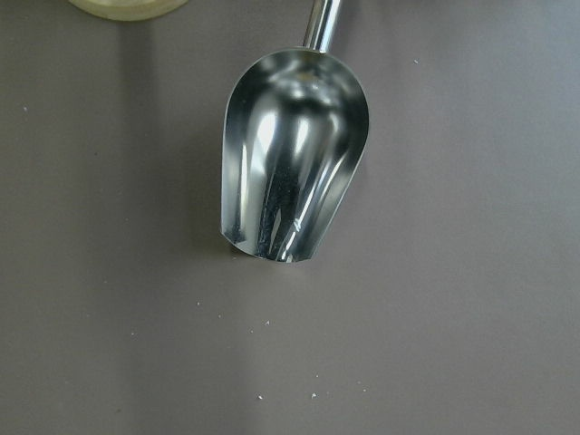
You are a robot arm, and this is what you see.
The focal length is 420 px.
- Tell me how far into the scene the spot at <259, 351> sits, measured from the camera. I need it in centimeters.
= 31.4
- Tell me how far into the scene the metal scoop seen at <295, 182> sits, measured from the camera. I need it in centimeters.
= 29.5
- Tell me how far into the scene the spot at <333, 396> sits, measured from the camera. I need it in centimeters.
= 31.2
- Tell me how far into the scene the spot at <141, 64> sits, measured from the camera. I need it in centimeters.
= 32.2
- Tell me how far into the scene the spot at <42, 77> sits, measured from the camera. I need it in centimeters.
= 32.2
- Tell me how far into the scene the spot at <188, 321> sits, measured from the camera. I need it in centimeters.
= 31.5
